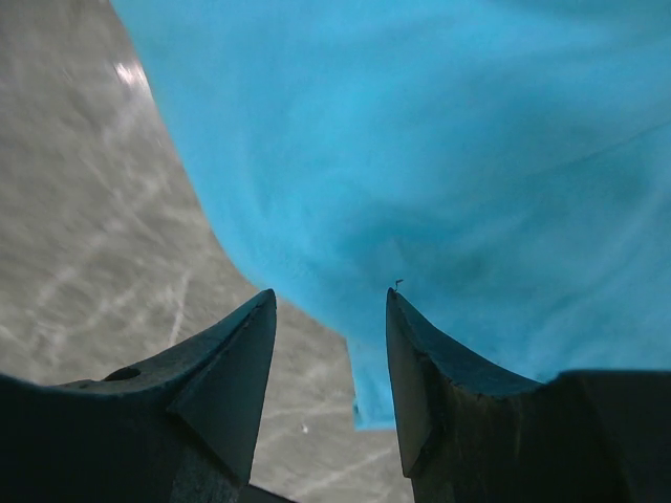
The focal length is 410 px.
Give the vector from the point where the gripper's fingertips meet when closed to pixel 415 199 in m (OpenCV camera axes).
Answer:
(0.036, -0.040, 0.028)

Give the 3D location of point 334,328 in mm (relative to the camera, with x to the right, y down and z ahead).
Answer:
(-5, 41, 215)

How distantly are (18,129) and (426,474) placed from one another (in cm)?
22.3

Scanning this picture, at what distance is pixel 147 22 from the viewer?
0.159 m

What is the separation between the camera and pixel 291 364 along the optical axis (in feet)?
0.768

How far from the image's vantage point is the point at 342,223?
7.31 inches

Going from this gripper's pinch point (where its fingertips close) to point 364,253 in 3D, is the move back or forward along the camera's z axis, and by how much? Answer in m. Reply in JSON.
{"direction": "forward", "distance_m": 0.043}

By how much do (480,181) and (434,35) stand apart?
6.0 cm

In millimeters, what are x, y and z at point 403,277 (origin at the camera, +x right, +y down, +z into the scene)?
(28, 13, 197)

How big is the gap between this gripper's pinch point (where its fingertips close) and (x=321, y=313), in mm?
64

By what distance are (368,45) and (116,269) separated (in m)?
0.170

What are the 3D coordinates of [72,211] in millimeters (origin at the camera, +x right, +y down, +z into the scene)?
(-136, -19, 205)

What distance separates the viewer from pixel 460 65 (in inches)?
6.04

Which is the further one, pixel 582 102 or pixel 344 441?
pixel 344 441

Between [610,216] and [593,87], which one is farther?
[610,216]

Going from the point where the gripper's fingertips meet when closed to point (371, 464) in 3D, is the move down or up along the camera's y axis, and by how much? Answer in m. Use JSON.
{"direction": "down", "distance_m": 0.121}

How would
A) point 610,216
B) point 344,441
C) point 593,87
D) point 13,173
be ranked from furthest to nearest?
point 344,441 → point 13,173 → point 610,216 → point 593,87

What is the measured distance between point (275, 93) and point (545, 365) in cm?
18.3

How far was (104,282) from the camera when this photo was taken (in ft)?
0.730

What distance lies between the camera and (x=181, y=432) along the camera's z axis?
6.6cm

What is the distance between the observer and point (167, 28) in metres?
0.159

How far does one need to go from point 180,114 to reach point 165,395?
5.75 inches

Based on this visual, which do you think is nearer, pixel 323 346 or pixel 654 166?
pixel 654 166

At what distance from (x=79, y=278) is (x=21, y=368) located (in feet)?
0.309

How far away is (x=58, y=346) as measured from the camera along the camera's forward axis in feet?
0.814

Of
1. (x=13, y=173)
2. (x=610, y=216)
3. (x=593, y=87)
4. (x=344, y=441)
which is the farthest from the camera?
(x=344, y=441)

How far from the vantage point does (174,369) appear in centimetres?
7.8
